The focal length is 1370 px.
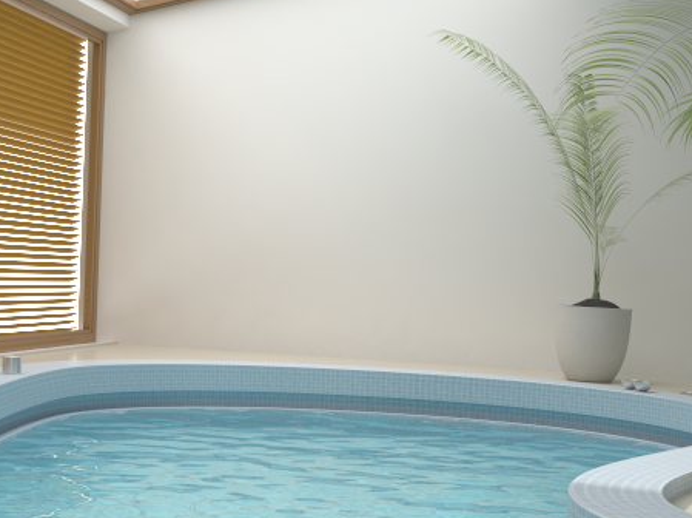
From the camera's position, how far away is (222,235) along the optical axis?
13368 mm

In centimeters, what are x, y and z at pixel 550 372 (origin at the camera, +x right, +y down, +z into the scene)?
(191, 105, 1264)

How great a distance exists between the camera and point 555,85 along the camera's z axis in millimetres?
12793

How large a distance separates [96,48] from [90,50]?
0.17 meters

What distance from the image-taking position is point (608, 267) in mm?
12665

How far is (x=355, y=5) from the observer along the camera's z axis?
43.2ft

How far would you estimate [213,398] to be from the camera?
34.6 feet

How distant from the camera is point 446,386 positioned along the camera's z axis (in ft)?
34.5

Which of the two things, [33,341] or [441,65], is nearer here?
[33,341]

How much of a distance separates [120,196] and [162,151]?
0.60 m

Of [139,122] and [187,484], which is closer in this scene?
[187,484]

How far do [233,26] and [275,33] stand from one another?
41 cm

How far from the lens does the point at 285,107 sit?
1327 cm

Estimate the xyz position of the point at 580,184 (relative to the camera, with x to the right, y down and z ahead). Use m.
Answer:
(2.18, -0.69, 12.73)

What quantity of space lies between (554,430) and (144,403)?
3063 millimetres

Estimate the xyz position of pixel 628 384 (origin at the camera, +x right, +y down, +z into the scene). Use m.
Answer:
(2.08, 0.92, 9.96)

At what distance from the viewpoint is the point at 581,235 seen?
12.7 m

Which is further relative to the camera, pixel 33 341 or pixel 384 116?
pixel 384 116

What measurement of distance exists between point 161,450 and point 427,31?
6317 millimetres

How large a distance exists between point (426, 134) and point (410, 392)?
129 inches

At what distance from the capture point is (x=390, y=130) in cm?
1308

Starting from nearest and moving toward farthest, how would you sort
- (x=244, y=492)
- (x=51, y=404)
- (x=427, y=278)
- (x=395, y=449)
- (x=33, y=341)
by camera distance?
(x=244, y=492)
(x=395, y=449)
(x=51, y=404)
(x=33, y=341)
(x=427, y=278)

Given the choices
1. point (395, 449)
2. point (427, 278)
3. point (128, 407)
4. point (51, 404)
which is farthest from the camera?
point (427, 278)
